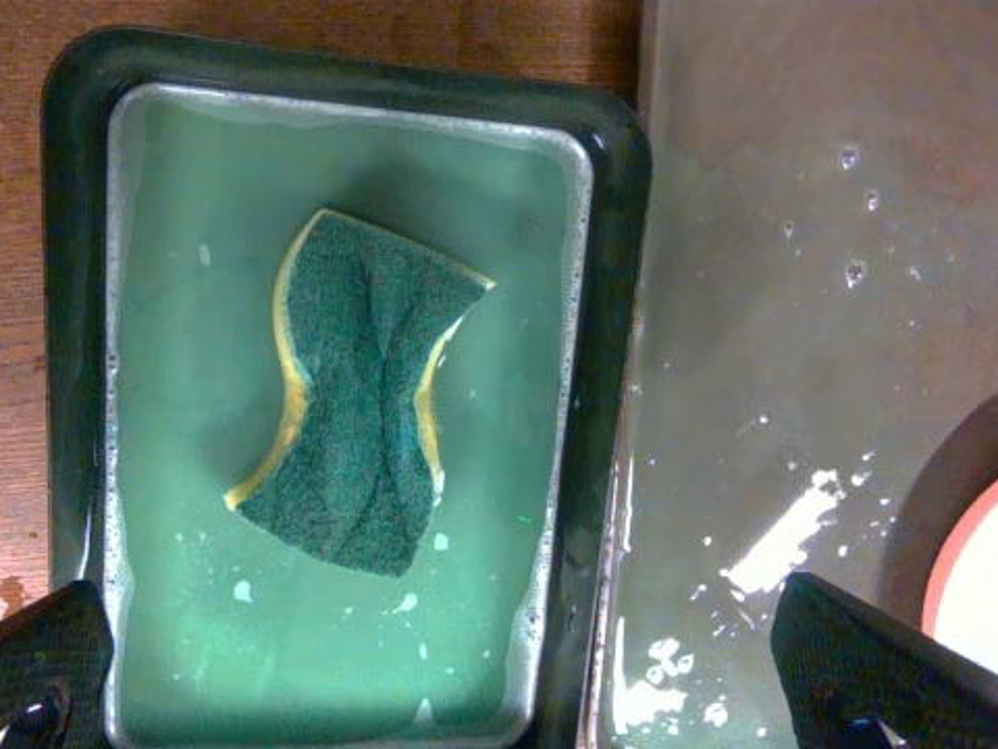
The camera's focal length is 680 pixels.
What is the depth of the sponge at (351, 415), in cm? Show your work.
Real size ≈ 11.9 cm
Edge pixels: (316, 556), (398, 233)
Size in the image = √((398 − 316)² + (556 − 233)²) = 333 px
Distance = focal length × real size / size in the image = 680 × 11.9 / 333 = 24.3 cm
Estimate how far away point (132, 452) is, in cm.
24.9
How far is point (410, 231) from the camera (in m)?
0.250
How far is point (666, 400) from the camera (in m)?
0.284
